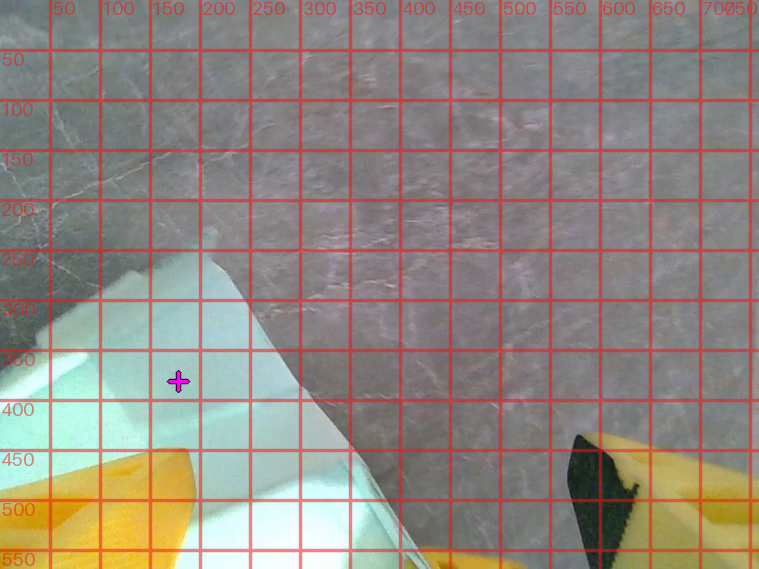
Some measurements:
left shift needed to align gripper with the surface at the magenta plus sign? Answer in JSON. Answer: {"answer": true}
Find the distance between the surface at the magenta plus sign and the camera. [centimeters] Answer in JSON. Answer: {"answer_cm": 13.7}
